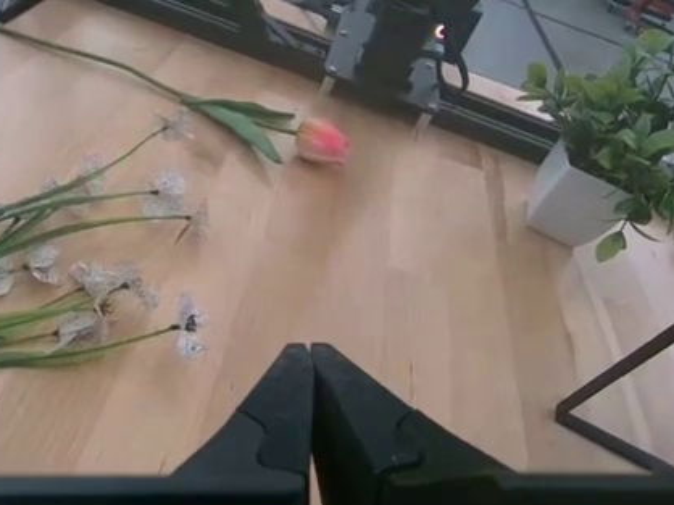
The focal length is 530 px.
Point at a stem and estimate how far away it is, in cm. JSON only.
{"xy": [0, 29], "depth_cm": 46.1}
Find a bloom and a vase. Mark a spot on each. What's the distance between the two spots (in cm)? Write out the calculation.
Bloom: pixel (323, 146), depth ~ 42.5 cm
Vase: pixel (571, 215), depth ~ 43.8 cm
Difference across the image ~ 21.8 cm
Depth difference = 43.8 - 42.5 = 1.3 cm
Total distance = sqrt(difference across the image**2 + depth difference**2) = sqrt(21.8**2 + 1.3**2) = 21.8 cm
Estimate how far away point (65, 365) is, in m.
0.26
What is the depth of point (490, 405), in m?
0.32
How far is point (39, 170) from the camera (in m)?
0.35
